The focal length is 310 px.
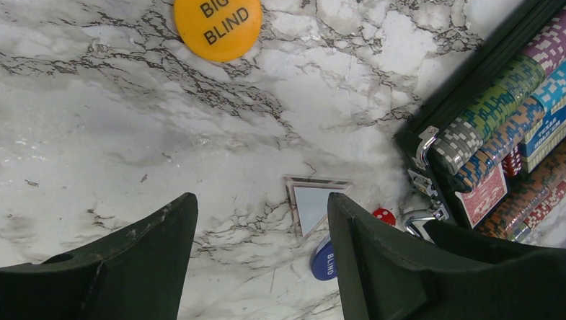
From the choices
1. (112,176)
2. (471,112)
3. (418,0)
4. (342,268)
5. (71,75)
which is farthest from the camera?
(471,112)

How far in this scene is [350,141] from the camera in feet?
0.843

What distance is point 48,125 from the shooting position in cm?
15.6

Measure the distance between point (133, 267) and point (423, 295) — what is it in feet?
0.224

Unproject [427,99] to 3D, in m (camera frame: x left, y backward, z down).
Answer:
(-0.129, -0.278, -0.054)

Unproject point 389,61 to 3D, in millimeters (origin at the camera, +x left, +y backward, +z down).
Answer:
(-82, -240, -76)

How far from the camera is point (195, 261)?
0.236 meters

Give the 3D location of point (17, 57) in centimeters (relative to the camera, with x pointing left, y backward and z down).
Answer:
(12.2, -14.0, -4.7)

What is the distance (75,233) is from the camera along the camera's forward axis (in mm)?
186

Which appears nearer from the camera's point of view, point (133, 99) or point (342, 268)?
point (342, 268)

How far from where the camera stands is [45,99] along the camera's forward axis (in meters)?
0.151

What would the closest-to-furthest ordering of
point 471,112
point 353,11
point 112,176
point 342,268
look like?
point 342,268 → point 112,176 → point 353,11 → point 471,112

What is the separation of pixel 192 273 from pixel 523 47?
32.5 centimetres

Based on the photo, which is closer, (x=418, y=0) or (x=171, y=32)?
(x=171, y=32)

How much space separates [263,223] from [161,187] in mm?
88

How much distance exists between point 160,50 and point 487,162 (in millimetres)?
281

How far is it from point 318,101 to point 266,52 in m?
0.054

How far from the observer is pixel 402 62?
246 millimetres

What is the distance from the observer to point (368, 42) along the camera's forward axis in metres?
0.224

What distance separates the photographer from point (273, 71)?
200 mm

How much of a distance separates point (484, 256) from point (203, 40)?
9.60 inches

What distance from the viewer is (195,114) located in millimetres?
189
